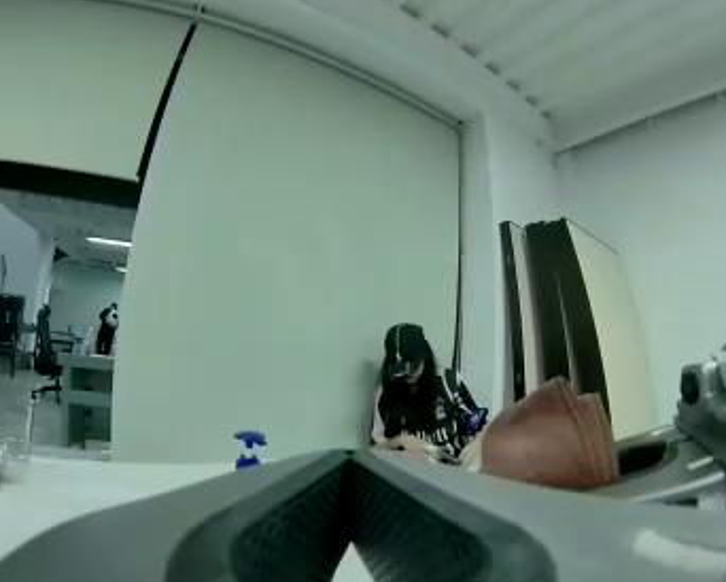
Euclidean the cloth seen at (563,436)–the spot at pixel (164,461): 128.9 centimetres
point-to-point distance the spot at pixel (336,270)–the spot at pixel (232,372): 63.6 centimetres
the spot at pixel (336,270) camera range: 145.6 centimetres
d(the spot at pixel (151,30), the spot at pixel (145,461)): 185.2 centimetres
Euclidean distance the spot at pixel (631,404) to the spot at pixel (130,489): 207.2 centimetres
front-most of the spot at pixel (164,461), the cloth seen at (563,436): the cloth seen at (563,436)
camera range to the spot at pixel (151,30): 105.6 centimetres
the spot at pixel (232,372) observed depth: 116.0 centimetres
